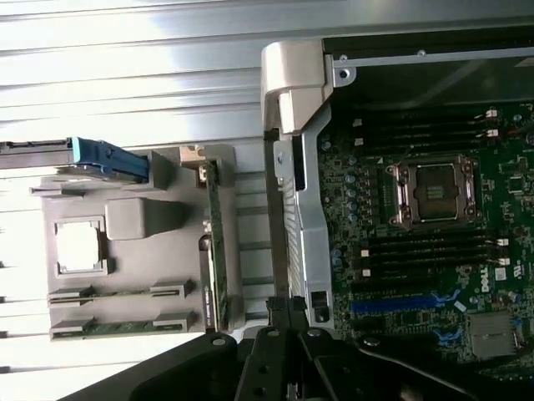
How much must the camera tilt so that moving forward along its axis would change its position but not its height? 89 deg
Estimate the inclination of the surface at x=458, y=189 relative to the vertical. 83 deg
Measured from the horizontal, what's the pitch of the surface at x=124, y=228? 3 deg
